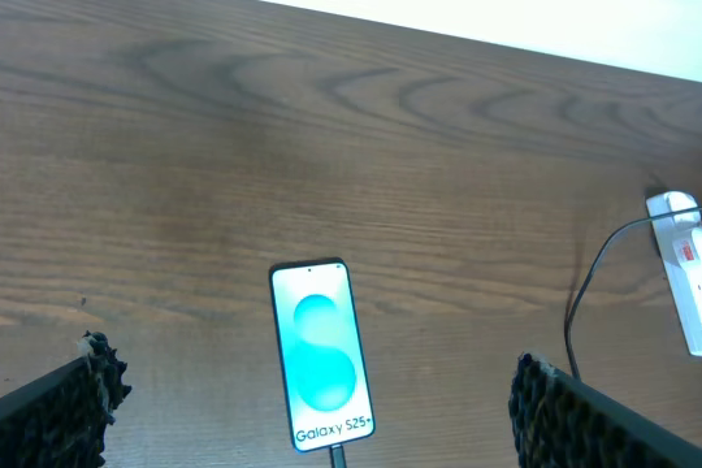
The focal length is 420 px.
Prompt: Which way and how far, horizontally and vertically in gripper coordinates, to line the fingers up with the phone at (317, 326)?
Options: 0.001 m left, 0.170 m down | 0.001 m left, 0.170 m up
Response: 0.001 m left, 0.170 m down

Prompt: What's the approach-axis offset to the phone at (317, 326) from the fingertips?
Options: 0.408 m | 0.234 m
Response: 0.234 m

